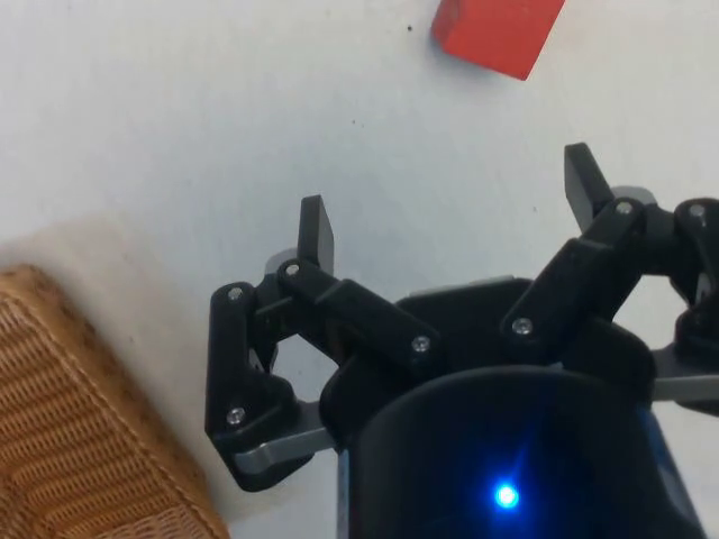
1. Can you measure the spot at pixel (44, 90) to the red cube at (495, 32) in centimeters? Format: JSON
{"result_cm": 25.9}
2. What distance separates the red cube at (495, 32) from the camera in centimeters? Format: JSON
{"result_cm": 35.3}
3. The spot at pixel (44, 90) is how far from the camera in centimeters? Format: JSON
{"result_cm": 40.1}
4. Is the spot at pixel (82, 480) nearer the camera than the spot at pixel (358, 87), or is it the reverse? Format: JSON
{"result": "spot at pixel (358, 87)"}
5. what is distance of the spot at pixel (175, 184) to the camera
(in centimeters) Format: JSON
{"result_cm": 43.7}
